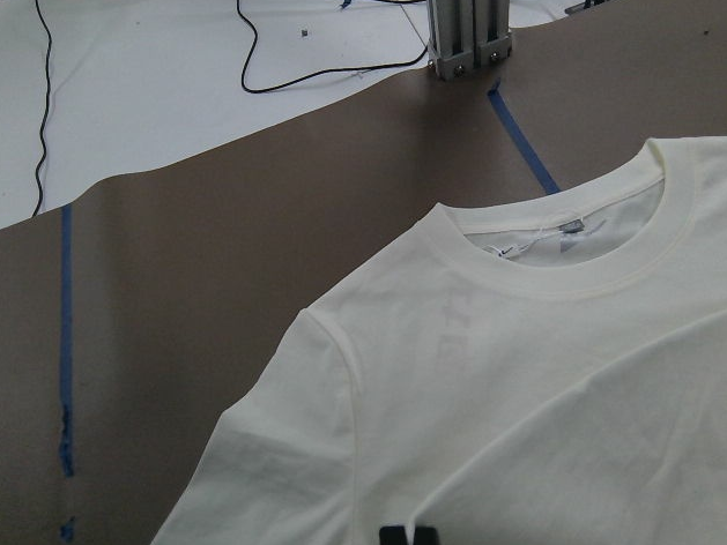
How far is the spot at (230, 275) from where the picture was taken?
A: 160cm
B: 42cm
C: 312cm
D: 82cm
B: 42cm
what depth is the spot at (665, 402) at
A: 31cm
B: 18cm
A: 31cm
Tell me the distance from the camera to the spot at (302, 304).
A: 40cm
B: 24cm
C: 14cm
A: 40cm
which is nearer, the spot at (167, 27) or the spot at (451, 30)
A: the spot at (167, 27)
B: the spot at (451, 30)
B: the spot at (451, 30)
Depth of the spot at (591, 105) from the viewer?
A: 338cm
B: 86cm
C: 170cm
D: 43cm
D: 43cm
